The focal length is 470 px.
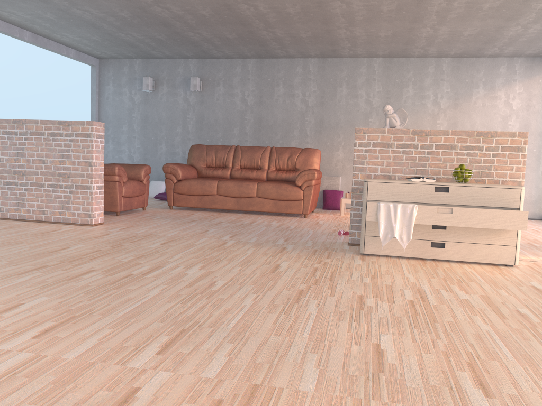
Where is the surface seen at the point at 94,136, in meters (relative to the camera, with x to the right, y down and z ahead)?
(-1.77, -0.67, 4.69)

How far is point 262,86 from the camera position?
314 inches

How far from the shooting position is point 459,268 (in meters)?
3.43

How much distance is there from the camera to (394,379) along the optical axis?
1.59 meters

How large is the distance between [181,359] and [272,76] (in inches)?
269

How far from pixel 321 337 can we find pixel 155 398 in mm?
778

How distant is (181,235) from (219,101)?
14.0ft

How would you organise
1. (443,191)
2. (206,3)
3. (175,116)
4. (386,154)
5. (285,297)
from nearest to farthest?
(285,297)
(443,191)
(386,154)
(206,3)
(175,116)

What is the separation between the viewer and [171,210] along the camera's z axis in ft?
21.5

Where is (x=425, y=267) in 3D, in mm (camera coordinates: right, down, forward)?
(1122, 471, 3413)

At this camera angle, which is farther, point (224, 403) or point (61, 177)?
point (61, 177)

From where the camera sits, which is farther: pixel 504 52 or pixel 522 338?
pixel 504 52

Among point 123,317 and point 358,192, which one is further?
point 358,192

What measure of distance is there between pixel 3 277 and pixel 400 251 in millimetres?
2748

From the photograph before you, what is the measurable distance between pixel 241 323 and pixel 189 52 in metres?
6.47

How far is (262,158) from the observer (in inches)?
276

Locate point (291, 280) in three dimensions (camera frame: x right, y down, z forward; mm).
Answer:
(125, 476, 2882)

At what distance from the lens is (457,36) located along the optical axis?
20.3 feet

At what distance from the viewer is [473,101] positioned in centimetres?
732

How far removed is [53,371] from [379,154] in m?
3.23

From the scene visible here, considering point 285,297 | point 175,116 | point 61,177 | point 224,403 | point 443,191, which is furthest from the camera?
point 175,116

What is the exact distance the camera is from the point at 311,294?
2.59 metres

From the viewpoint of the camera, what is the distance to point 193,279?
2798 mm
